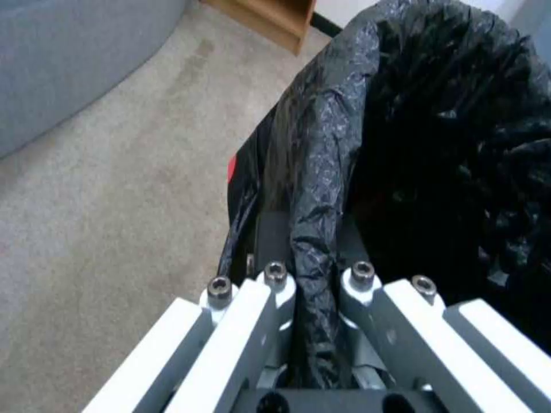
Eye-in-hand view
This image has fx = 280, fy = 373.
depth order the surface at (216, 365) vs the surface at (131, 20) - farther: The surface at (131, 20).
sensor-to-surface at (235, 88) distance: 32 inches.
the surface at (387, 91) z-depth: 6 inches.
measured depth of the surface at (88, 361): 14 inches.
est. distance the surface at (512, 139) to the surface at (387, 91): 4 inches.
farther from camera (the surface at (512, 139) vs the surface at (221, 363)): The surface at (512, 139).
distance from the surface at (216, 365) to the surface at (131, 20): 28 inches.
